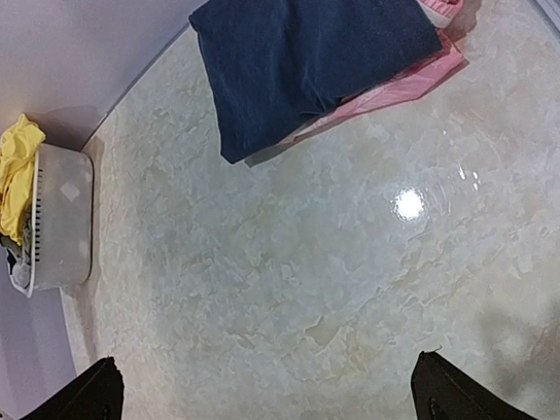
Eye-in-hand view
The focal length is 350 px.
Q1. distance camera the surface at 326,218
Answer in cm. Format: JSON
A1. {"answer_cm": 36.3}

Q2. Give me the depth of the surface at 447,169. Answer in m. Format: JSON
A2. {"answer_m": 0.292}

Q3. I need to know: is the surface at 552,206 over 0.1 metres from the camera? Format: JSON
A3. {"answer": true}

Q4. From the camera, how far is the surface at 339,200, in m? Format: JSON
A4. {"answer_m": 0.356}

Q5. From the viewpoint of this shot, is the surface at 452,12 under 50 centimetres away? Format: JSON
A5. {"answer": true}

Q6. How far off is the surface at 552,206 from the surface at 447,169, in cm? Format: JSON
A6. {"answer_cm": 10.3}

